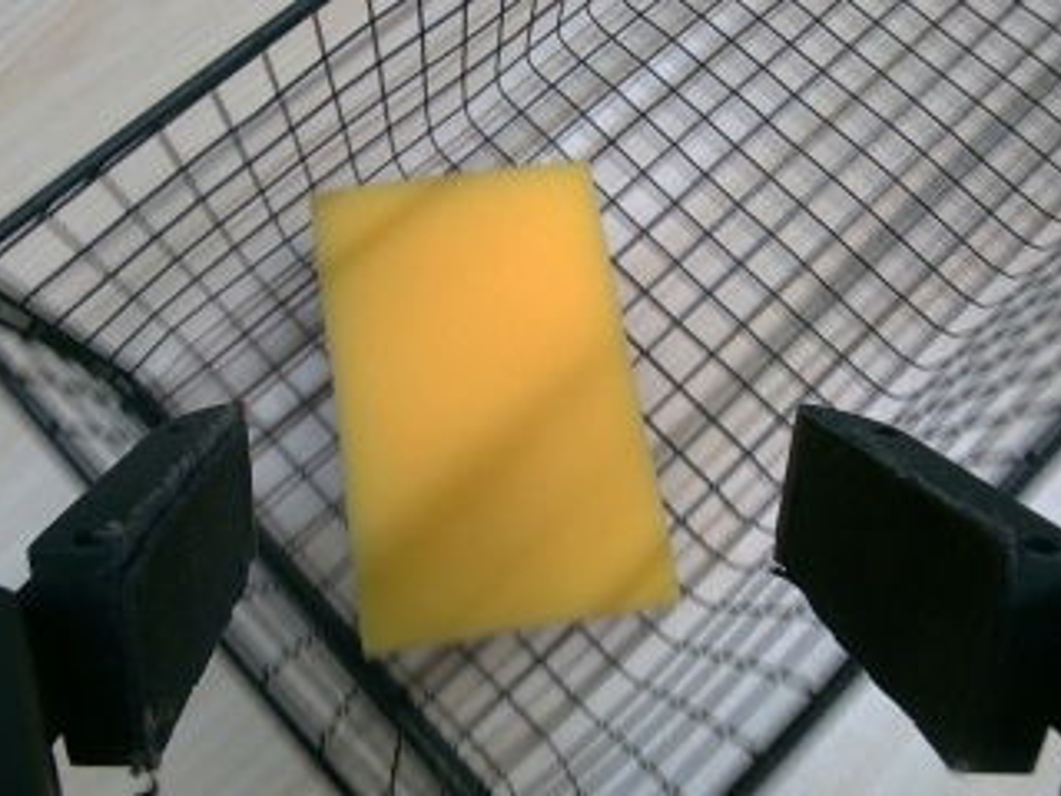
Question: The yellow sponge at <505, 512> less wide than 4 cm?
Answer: nope

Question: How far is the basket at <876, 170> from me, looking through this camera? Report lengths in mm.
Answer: 211 mm

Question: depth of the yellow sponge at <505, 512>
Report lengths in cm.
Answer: 15.1 cm

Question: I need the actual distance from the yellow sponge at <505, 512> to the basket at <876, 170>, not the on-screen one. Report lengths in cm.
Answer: 15.8 cm

